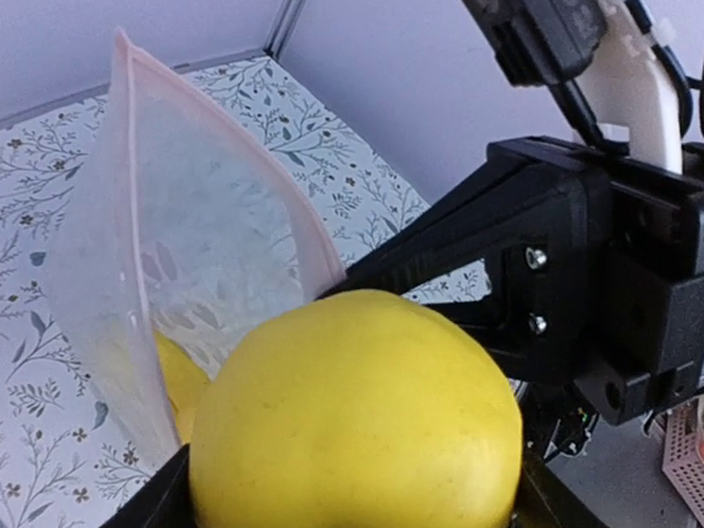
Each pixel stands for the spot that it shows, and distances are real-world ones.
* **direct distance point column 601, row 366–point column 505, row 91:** 61 centimeters
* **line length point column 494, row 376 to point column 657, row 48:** 9 centimeters
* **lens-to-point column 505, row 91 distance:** 62 centimeters
